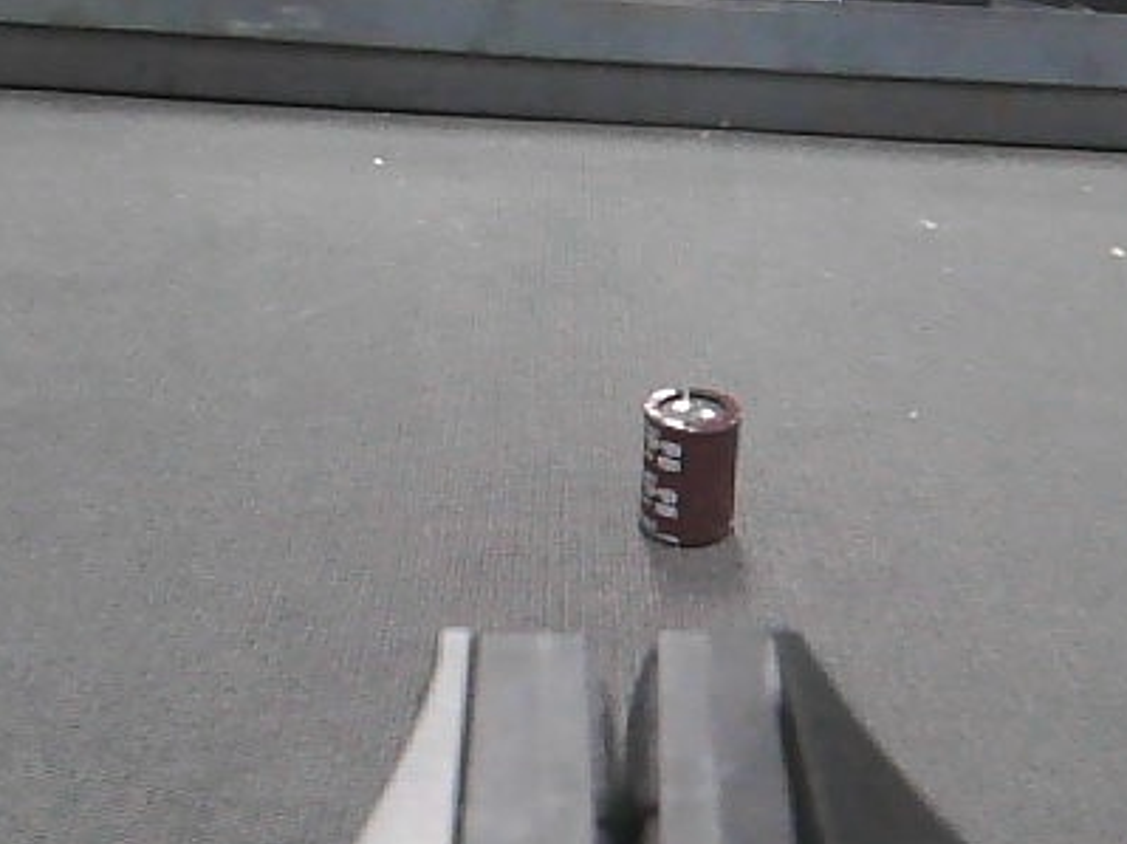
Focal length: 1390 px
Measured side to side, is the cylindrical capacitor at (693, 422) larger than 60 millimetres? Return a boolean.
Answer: false
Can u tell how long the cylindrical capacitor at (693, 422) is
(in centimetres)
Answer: It comes to about 4.9 centimetres.
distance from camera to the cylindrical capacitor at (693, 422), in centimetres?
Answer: I'd estimate 42.1 centimetres.
